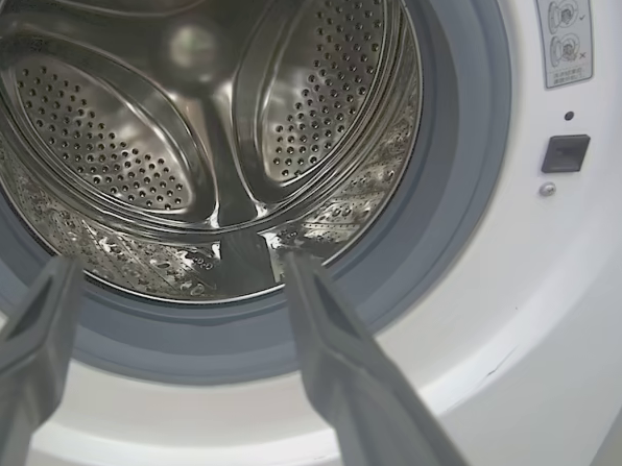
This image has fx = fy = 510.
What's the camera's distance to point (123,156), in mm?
Point (123,156) sits about 677 mm away.
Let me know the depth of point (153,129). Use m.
Roughly 0.659 m from the viewpoint.
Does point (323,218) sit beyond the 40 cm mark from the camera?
Yep
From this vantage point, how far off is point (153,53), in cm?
Around 61.0 cm.
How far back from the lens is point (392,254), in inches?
14.9 in.
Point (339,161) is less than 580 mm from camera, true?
Nope
